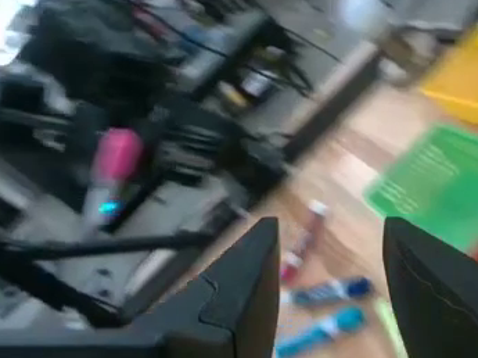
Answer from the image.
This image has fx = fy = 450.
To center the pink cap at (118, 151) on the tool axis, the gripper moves 15.2 cm left and 7.3 cm down.
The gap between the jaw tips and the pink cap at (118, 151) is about 30.6 cm.
